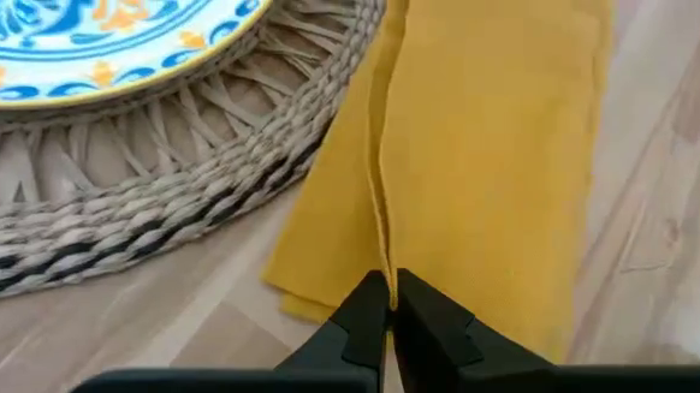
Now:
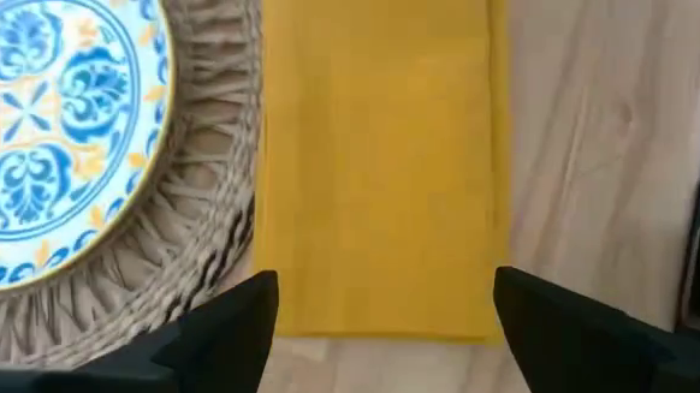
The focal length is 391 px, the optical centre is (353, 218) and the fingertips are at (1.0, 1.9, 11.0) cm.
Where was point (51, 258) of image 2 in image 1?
[2, 91]
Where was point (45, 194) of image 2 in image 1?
[33, 17]
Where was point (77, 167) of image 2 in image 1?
[100, 12]
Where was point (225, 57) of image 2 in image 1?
[328, 2]
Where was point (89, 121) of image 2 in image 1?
out of view
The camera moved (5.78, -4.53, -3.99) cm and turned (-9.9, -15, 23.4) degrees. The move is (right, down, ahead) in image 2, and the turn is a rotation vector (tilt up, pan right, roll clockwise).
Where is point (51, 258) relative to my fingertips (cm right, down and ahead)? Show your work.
Same point in image 1: (2, 91)
Lens distortion: small
Without the rotation = (2, 91) rotated by (9.9, 15, -23.4) degrees = (115, 158)
Disparity in y = 158 - 258 = -100 px
Pixels from centre = 158 - 218 = -60 px
Depth = (focal length × move down - pixels from centre × move ahead) / disparity = (391 × (-4.53) - (-60) × (-3.99)) / (-100) = (-1771.23 - 239.4) / (-100) = -2010.63 / (-100) = 20.1 cm
Right of the camera ≈ -15.8 cm
Down from the camera ≈ 2.1 cm
Offset = (right, down, depth) - fingertips = (-15.8, 2.1, 20.1) - (1.0, 1.9, 11.0) = (-16.8, 0.2, 9.1) cm
Between the fingers? no
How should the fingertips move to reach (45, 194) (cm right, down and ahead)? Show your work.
Same point in image 1: (33, 17)
Lens distortion: small
Without the rotation = (33, 17) rotated by (9.9, 15, -23.4) degrees = (103, 86)
Disparity in y = 86 - 194 = -108 px
Pixels from centre = 86 - 218 = -132 px
Depth = (focal length × move down - pixels from centre × move ahead) / disparity = (391 × (-4.53) - (-132) × (-3.99)) / (-108) = (-1771.23 - 526.68) / (-108) = -2297.91 / (-108) = 21.3 cm
Right of the camera ≈ -17.1 cm
Down from the camera ≈ -1.4 cm
Offset = (right, down, depth) - fingertips = (-17.1, -1.4, 21.3) - (1.0, 1.9, 11.0) = (-18.1, -3.3, 10.3) cm
Between the fingers? no
